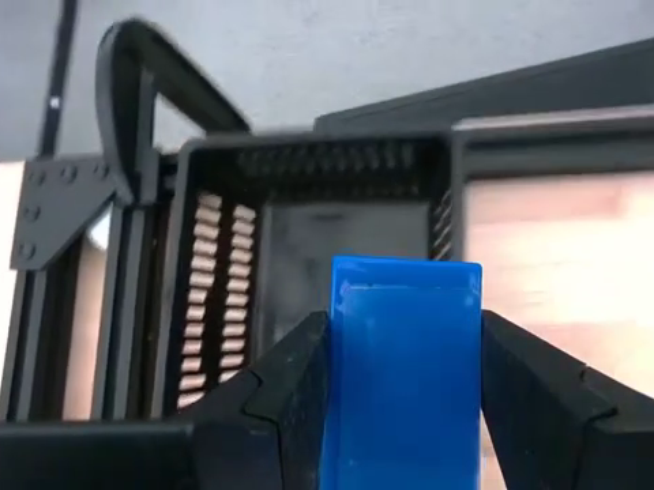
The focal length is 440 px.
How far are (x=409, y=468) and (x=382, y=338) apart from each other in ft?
0.091

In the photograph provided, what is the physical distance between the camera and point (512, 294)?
0.187 meters

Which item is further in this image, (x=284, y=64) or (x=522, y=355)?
(x=284, y=64)

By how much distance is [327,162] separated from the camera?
18.1 centimetres

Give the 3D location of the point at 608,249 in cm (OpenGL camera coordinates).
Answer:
(12.0, -0.2, -18.0)

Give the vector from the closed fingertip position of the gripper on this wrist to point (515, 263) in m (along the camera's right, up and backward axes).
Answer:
(0.066, 0.012, -0.081)

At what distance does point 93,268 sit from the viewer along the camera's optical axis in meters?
0.251

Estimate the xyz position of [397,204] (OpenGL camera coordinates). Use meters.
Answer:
(0.033, 0.019, -0.207)

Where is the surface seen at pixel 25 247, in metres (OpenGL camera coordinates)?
(-0.156, -0.001, -0.238)

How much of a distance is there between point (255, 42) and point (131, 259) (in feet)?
3.576

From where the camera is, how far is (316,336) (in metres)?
0.089

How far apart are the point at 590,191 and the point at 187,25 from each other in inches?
51.63

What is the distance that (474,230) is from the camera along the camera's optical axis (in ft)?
0.644

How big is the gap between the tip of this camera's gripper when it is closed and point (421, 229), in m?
0.102

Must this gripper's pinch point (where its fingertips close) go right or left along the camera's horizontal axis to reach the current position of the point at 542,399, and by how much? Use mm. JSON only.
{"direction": "right", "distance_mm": 17}

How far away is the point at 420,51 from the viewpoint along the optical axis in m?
1.020

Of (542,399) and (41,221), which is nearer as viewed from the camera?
(542,399)

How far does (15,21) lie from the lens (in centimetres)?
152.3

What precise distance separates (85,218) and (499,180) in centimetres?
20.3

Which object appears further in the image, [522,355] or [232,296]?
[232,296]

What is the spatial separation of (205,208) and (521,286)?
140mm

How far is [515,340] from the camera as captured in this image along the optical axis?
0.084 m

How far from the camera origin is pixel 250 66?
116.0 cm

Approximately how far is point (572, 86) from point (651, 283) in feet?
1.492

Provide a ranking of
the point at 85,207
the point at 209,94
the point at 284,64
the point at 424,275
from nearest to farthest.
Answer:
the point at 424,275 < the point at 85,207 < the point at 209,94 < the point at 284,64

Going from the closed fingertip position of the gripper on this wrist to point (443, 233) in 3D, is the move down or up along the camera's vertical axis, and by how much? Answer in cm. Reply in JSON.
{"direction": "up", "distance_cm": 2.5}

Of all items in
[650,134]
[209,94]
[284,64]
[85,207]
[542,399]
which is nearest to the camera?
[542,399]
